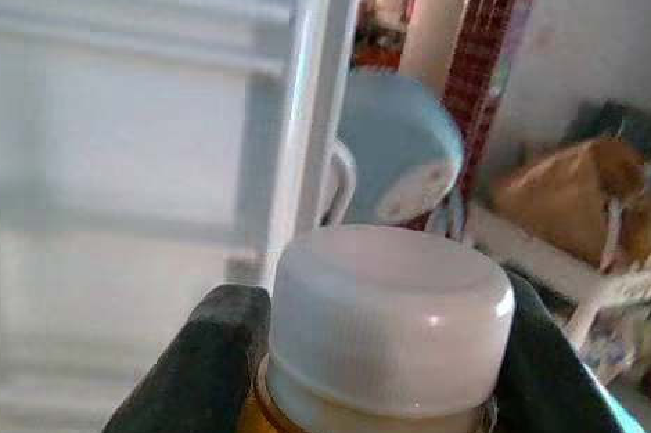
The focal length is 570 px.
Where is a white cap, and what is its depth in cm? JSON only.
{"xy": [392, 317], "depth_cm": 5.9}
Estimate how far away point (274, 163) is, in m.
0.579
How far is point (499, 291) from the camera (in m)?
0.064
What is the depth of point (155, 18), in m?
0.522
